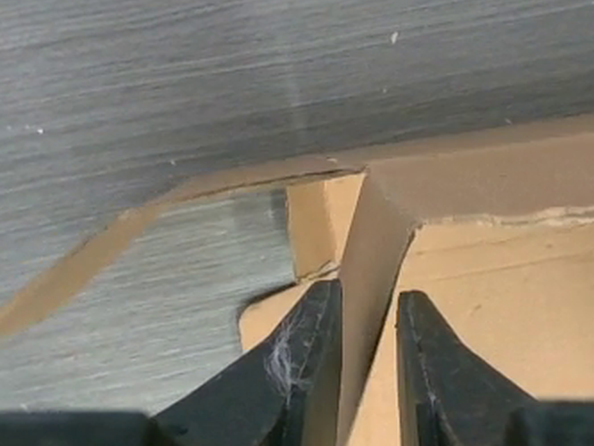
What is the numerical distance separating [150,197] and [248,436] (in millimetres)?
304

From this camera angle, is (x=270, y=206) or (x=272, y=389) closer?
(x=272, y=389)

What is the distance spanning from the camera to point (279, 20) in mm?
358

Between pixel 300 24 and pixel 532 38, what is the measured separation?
0.408 feet

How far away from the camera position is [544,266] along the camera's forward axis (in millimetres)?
368

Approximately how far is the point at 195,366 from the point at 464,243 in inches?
6.15

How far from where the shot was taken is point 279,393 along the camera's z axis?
8.8 centimetres

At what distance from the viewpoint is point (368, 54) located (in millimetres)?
361

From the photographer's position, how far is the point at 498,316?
370mm

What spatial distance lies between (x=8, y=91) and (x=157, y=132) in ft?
0.244

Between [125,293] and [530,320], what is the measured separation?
0.215m

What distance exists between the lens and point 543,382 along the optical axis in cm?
37.3

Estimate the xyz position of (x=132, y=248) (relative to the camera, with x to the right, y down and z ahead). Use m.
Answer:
(-0.083, 0.013, 0.368)

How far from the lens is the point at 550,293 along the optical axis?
0.370 m

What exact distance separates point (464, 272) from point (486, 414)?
29.7cm

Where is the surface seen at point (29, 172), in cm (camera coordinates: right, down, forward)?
(-13.2, -2.6, 36.2)

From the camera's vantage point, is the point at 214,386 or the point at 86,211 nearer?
the point at 214,386

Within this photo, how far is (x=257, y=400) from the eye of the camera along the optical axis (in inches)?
3.37

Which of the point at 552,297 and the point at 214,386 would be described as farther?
the point at 552,297

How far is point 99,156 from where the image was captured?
0.363 metres

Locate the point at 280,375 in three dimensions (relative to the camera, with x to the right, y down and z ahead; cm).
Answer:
(-0.2, 2.0, 9.5)
